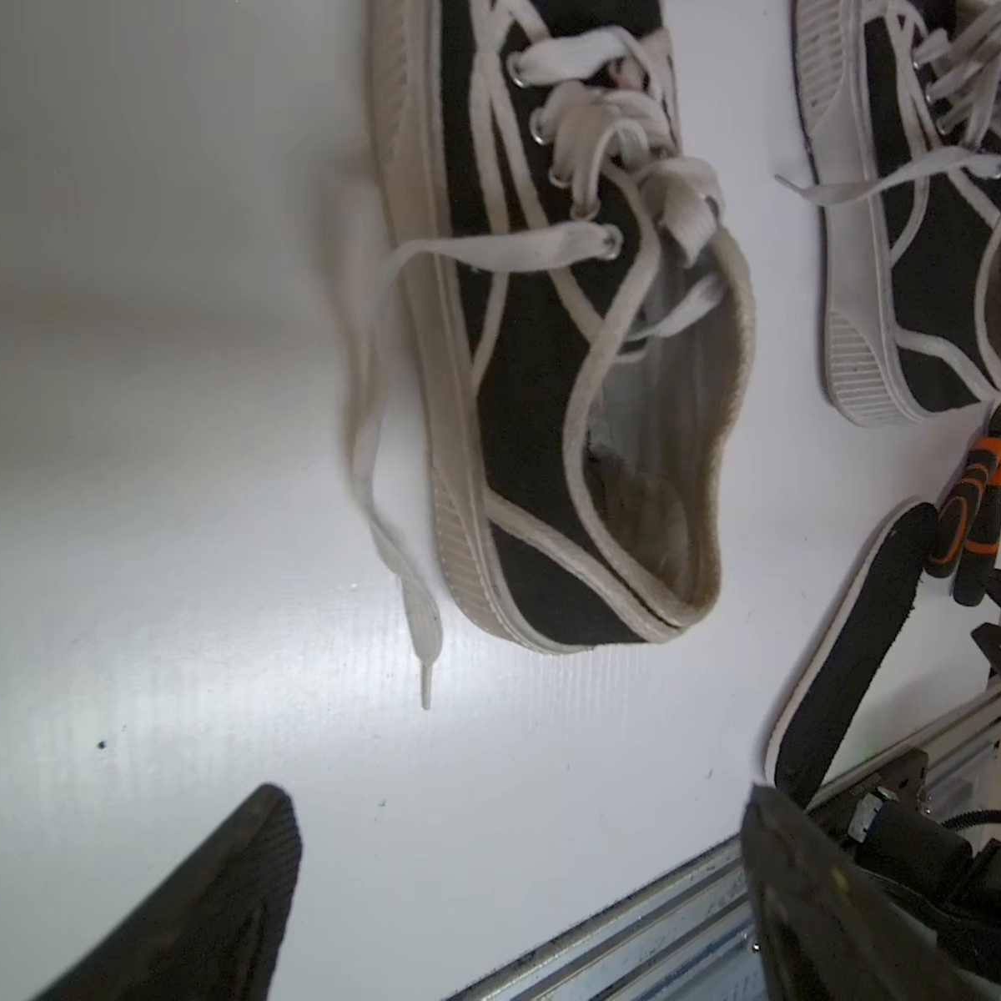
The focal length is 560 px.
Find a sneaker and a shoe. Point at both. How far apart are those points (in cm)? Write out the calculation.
Sneaker: pixel (568, 273), depth ≈ 14.4 cm
Shoe: pixel (952, 119), depth ≈ 24.7 cm
Difference across the image ≈ 20.7 cm
Depth difference = 24.7 - 14.4 = 10.3 cm
Straight-line distance = √(difference across the image² + depth difference²) = √(20.7² + 10.3²) = 23.1 cm
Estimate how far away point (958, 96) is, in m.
0.251
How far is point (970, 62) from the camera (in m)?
0.248
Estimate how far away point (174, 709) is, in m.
0.170
